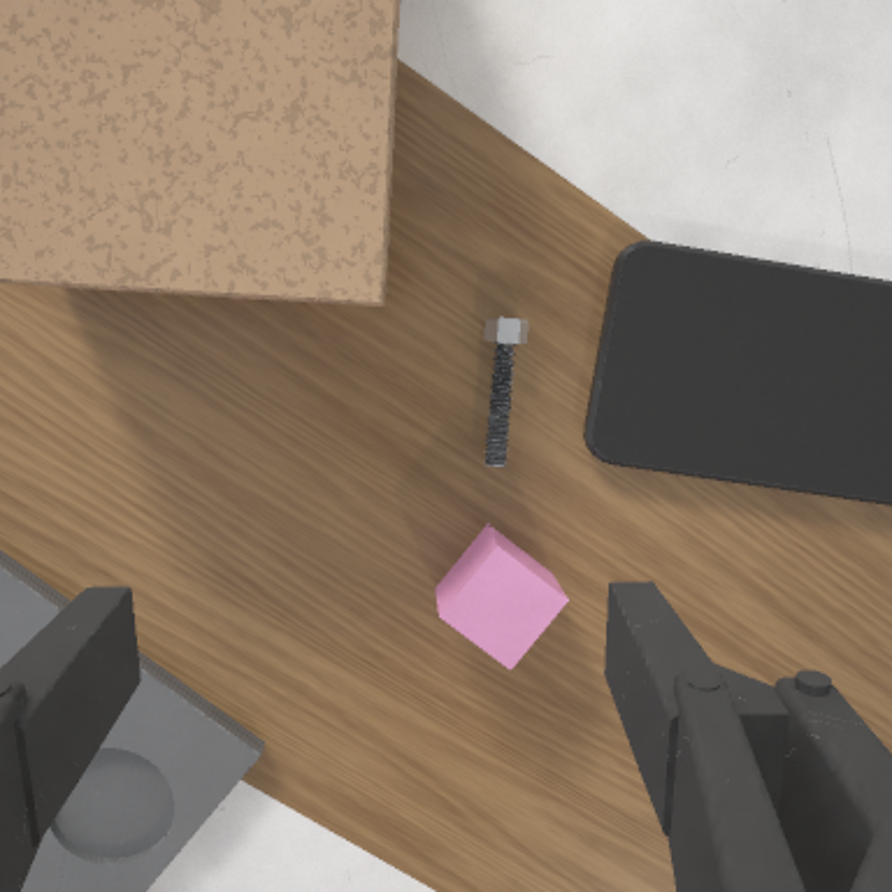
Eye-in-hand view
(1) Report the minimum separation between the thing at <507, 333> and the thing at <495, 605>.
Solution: 2.2 cm
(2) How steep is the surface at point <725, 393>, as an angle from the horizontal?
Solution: 0 degrees
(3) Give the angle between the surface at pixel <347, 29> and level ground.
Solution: 0 degrees
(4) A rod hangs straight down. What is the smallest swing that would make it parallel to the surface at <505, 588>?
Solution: 90 degrees
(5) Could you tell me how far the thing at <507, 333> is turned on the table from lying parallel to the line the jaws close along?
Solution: 85 degrees
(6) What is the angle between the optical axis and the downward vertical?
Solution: 9 degrees
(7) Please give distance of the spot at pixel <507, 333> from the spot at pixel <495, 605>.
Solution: 8.8 cm
